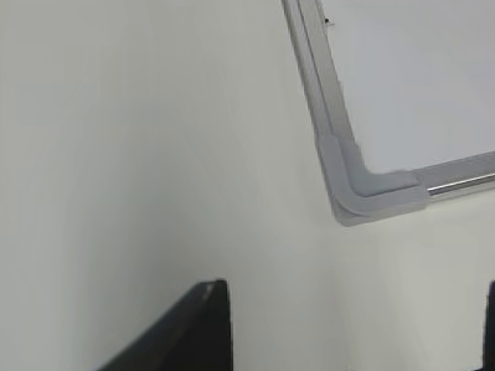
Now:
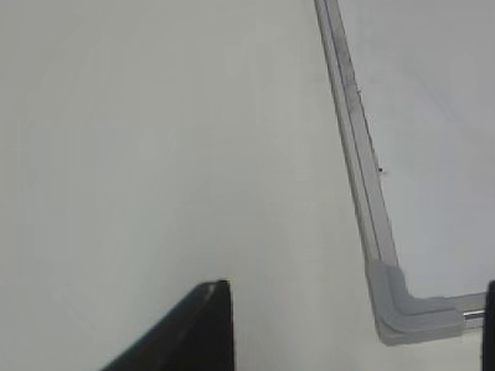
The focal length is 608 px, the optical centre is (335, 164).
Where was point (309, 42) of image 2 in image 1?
out of view
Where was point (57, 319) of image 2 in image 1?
out of view
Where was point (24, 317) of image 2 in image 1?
out of view
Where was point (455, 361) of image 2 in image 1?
[420, 240]
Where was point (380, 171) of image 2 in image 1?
[326, 23]
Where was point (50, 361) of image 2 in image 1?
out of view
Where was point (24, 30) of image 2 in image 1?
out of view
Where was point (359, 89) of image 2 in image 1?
out of view
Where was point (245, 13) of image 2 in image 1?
out of view
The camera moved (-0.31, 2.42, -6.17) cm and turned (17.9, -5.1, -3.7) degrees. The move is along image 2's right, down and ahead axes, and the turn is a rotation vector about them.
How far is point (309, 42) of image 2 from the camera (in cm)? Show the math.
Same point in image 1: out of view, so can't triangulate
Depth by eye ≈ 50.6 cm
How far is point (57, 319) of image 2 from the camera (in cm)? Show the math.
Same point in image 1: out of view, so can't triangulate
Depth by eye ≈ 36.3 cm
